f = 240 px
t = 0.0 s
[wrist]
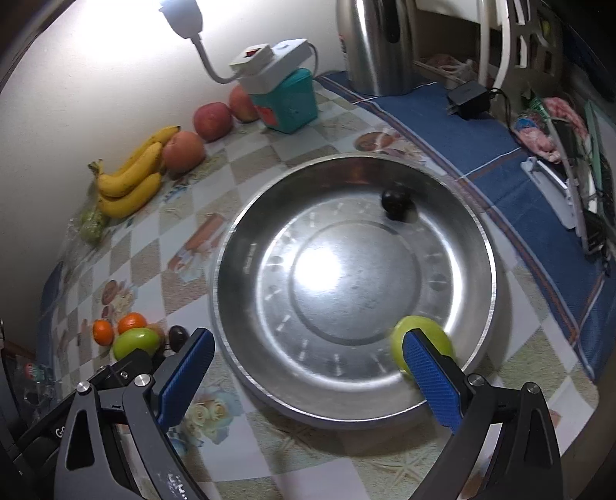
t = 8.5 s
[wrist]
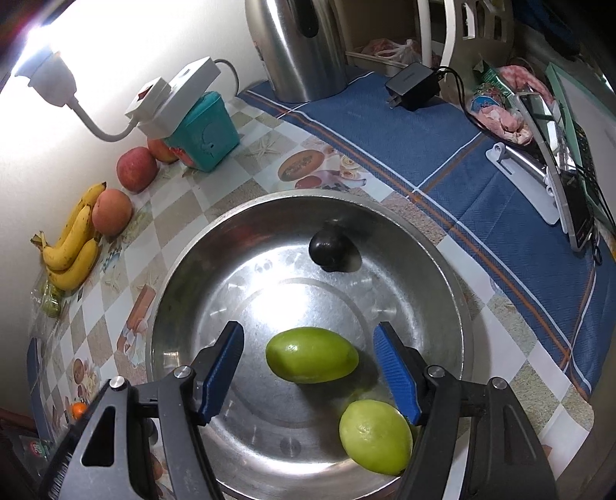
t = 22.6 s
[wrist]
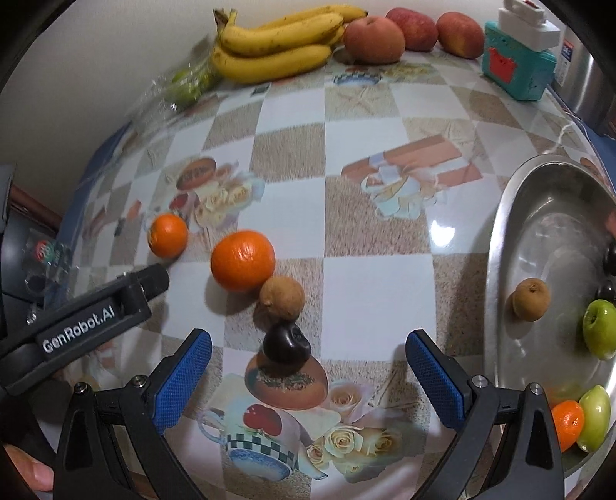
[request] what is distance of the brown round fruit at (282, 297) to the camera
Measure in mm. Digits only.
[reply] 122
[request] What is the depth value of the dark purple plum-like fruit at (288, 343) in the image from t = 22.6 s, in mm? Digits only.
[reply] 116
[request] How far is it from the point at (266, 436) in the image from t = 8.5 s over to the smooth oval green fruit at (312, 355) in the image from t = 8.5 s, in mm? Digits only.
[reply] 84
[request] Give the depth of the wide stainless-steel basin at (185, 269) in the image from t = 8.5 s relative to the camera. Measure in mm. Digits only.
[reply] 180
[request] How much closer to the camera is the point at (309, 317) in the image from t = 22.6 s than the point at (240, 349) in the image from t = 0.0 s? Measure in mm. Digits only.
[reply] 28
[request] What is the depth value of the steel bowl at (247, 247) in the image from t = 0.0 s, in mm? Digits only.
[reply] 216
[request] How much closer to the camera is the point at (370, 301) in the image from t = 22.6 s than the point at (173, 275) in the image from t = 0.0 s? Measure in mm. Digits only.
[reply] 118
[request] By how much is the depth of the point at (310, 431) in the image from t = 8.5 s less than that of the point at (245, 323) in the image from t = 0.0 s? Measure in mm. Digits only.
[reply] 52
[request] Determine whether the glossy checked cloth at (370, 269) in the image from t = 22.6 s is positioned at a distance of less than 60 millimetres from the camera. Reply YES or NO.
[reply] NO
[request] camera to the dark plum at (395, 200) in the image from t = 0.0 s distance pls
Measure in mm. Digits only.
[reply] 194
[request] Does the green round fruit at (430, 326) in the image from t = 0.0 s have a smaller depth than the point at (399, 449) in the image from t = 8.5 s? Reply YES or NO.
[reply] NO
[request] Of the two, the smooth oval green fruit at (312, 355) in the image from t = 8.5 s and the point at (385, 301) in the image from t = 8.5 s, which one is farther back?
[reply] point at (385, 301) in the image from t = 8.5 s
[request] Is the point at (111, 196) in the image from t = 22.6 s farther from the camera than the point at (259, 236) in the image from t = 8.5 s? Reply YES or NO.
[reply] YES
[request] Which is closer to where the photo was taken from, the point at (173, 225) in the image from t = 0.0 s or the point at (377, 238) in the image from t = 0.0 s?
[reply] point at (377, 238) in the image from t = 0.0 s
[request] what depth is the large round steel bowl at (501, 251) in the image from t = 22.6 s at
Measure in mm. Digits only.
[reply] 87
